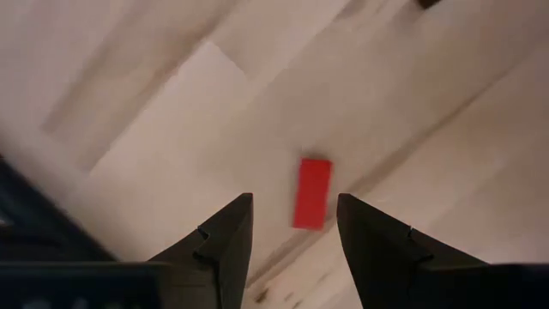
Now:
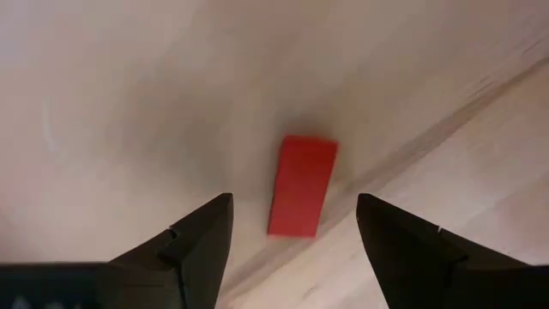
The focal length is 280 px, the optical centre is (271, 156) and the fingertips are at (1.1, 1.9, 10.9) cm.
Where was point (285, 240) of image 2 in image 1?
[305, 232]
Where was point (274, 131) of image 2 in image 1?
[295, 156]
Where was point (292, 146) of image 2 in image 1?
[305, 165]
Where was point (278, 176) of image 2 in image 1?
[297, 185]
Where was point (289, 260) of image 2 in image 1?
[307, 248]
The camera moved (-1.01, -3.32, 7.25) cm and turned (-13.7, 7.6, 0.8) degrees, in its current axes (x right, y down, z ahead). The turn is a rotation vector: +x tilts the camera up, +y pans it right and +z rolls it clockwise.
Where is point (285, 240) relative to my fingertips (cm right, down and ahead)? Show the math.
Match in image 1: (305, 232)
Lens distortion: small
With the camera's turn undone = (305, 232) rotated by (13.7, -7.6, -0.8) degrees = (268, 163)
Parallax in y = 163 - 240 = -77 px
Pixels from centre = 163 - 156 = 7 px
Depth = (focal length * move down - pixels from centre * move ahead) / parallax = (280 * (-3.32) - 7 * 7.25) / (-77) = (-929.6 - 50.75) / (-77) = -980.35 / (-77) = 12.7 cm
Right of the camera = (x - centre x) * depth / focal length = (285 - 271) * 12.7 / 280 = 0.6 cm
Down from the camera = (y - centre y) * depth / focal length = (240 - 156) * 12.7 / 280 = 3.8 cm
From the fingertips = (right, down, depth) - fingertips = (0.6, 3.8, 12.7) - (1.1, 1.9, 10.9) = (-0.5, 1.9, 1.8) cm
Between the fingers? no
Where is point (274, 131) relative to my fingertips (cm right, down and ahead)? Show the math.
Match in image 1: (295, 156)
Lens distortion: small
With the camera's turn undone = (295, 156) rotated by (13.7, -7.6, -0.8) degrees = (257, 88)
Parallax in y = 88 - 131 = -43 px
Pixels from centre = 88 - 156 = -68 px
Depth = (focal length * move down - pixels from centre * move ahead) / parallax = (280 * (-3.32) - (-68) * 7.25) / (-43) = (-929.6 - (-493)) / (-43) = -436.6 / (-43) = 10.2 cm
Right of the camera = (x - centre x) * depth / focal length = (274 - 271) * 10.2 / 280 = 0.1 cm
Down from the camera = (y - centre y) * depth / focal length = (131 - 156) * 10.2 / 280 = -0.9 cm
From the fingertips = (right, down, depth) - fingertips = (0.1, -0.9, 10.2) - (1.1, 1.9, 10.9) = (-1.0, -2.8, -0.7) cm
Between the fingers? no
